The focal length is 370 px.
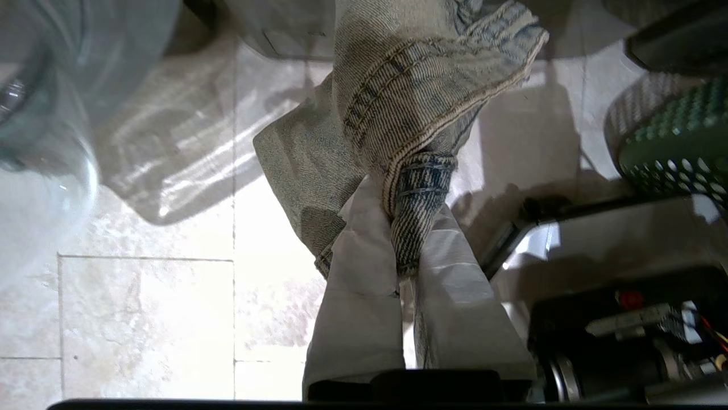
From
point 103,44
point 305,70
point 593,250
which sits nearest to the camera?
point 103,44

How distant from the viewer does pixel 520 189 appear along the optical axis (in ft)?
2.38

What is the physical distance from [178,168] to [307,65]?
31.6 cm

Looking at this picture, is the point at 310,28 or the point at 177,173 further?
the point at 177,173

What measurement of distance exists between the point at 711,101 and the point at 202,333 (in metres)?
0.96

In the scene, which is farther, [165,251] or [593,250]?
[165,251]

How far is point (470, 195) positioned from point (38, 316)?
890mm

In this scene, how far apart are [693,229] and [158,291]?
89.1 cm

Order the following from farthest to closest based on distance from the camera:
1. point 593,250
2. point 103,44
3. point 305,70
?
point 305,70, point 593,250, point 103,44

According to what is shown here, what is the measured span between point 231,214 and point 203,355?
0.955 feet

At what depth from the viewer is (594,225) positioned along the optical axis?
0.48 m

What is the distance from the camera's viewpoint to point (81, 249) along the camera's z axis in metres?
0.73

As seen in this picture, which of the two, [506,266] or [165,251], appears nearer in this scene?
[506,266]

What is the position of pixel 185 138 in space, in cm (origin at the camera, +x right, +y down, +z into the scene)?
(-33.8, -13.4, 70.9)

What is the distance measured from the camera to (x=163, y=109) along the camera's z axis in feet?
2.31

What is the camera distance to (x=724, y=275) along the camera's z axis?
19.17 inches

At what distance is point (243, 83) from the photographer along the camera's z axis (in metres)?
0.70

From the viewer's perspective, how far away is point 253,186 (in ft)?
2.35

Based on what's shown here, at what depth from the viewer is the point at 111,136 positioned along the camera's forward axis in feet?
2.33

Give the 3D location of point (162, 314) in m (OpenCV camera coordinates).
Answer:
(-0.398, 0.212, 0.740)

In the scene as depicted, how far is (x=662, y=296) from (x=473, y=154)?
37.1cm

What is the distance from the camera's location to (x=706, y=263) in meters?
0.49

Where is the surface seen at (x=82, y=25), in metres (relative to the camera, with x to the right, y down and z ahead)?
(-0.200, -0.130, 0.266)
